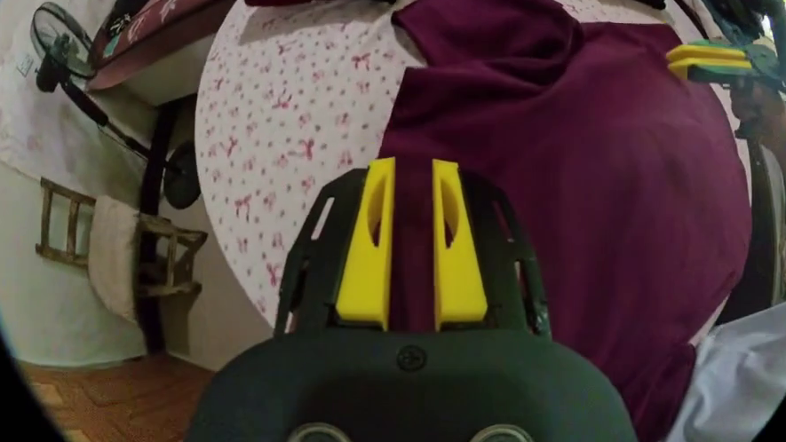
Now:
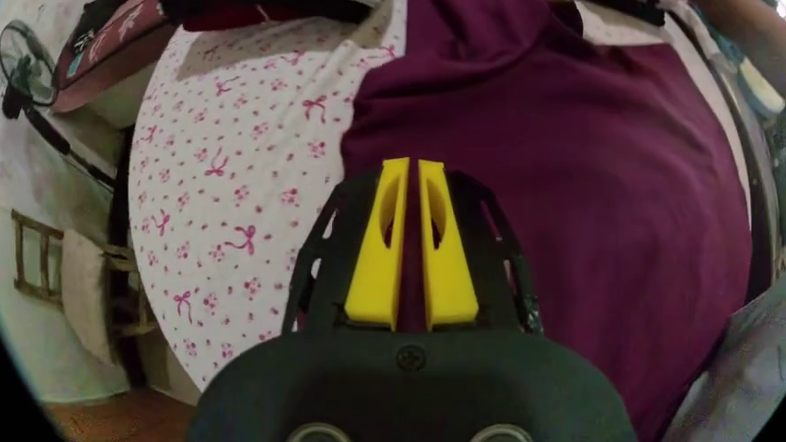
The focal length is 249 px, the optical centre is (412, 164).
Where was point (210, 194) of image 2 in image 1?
[277, 122]
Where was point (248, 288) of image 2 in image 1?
[304, 186]
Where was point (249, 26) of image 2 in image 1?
[302, 3]
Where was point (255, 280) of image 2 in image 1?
[311, 179]
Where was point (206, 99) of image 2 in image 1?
[269, 57]
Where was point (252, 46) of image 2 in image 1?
[305, 19]
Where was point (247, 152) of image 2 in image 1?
[308, 94]
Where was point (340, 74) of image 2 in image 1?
[379, 39]
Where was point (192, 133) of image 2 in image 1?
[258, 81]
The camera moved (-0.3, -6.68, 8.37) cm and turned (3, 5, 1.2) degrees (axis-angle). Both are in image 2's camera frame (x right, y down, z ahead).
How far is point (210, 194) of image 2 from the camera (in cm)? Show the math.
In image 1: (277, 122)
Lens distortion: too large to triangulate
Estimated depth ≈ 20.0 cm
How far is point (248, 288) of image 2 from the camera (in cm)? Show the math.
In image 1: (304, 186)
Lens distortion: too large to triangulate
Estimated depth ≈ 17.3 cm
